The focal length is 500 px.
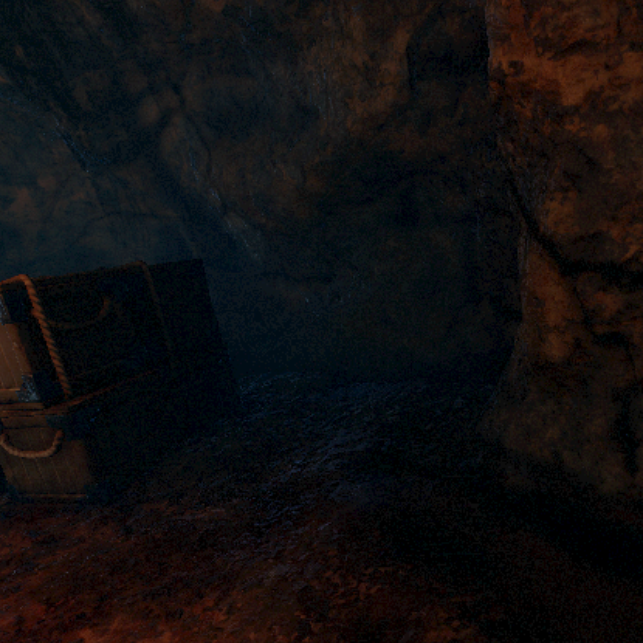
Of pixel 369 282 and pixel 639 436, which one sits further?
pixel 369 282

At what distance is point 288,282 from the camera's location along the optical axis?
7486 millimetres

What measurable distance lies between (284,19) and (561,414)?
16.6ft

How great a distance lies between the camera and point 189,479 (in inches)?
157

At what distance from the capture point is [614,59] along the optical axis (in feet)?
8.16

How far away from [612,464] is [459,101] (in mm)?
3636

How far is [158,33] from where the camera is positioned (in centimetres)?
674

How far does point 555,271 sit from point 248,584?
2332mm

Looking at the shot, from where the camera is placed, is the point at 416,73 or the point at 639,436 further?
the point at 416,73

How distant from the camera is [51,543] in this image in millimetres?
3381

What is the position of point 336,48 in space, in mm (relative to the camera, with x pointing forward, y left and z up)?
(5441, -202, 2687)

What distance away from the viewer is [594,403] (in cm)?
269

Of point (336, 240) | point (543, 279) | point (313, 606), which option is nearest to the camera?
point (313, 606)

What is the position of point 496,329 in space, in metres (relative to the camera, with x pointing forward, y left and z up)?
(5.05, -1.85, -0.10)

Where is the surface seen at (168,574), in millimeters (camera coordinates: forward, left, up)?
(2699, 845, -1413)

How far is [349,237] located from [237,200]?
5.72 feet

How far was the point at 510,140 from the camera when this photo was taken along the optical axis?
10.7ft

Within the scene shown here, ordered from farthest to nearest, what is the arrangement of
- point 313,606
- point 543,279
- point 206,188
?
point 206,188, point 543,279, point 313,606

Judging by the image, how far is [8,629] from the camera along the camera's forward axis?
8.35 ft

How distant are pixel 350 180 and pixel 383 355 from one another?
80.0 inches

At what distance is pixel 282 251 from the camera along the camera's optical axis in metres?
7.25

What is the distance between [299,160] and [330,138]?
1.69ft

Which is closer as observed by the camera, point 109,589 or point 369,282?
point 109,589
